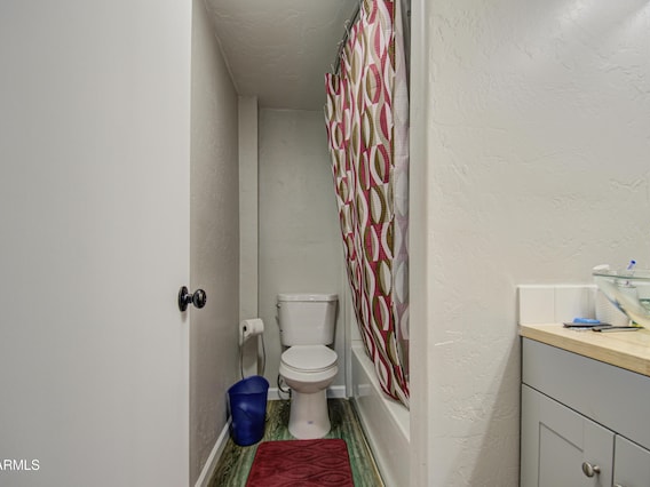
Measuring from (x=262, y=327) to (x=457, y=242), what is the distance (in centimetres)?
175

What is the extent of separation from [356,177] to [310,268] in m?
1.18

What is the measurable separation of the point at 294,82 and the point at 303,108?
370mm

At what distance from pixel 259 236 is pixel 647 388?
228 centimetres

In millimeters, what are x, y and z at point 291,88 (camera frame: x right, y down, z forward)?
(-244, -1121, 2244)

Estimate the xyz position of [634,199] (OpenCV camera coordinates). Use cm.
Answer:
(90, -13, 91)

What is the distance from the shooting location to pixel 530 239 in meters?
0.86

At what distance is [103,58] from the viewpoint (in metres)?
0.46

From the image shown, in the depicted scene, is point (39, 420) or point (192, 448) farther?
point (192, 448)

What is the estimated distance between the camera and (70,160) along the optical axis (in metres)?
0.40

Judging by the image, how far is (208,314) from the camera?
5.17 feet

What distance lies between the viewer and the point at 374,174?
1.30 metres

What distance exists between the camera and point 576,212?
34.6 inches

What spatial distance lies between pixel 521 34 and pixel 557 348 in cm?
83

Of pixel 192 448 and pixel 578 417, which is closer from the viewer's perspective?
pixel 578 417

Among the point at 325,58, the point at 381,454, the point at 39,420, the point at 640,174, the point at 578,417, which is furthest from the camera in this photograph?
the point at 325,58

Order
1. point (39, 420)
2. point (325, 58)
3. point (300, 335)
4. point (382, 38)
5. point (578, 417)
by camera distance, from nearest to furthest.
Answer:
point (39, 420)
point (578, 417)
point (382, 38)
point (325, 58)
point (300, 335)

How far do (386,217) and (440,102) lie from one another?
512 millimetres

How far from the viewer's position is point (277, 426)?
2022 mm

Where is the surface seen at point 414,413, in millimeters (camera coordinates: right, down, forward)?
(251, 474, 867)

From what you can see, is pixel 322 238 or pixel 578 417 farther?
pixel 322 238

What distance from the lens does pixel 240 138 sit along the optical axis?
7.76ft

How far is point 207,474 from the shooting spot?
4.82ft
